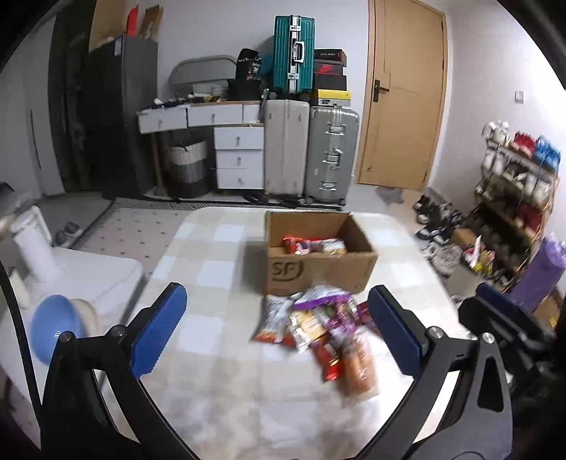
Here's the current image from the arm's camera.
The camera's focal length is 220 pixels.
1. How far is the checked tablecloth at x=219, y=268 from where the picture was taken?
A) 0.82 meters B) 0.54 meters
B) 0.54 meters
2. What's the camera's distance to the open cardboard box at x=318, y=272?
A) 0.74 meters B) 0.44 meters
B) 0.44 meters
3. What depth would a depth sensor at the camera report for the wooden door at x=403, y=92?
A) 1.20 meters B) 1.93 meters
B) 1.93 meters
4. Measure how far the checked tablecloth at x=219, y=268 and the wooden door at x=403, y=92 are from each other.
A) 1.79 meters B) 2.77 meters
B) 2.77 meters
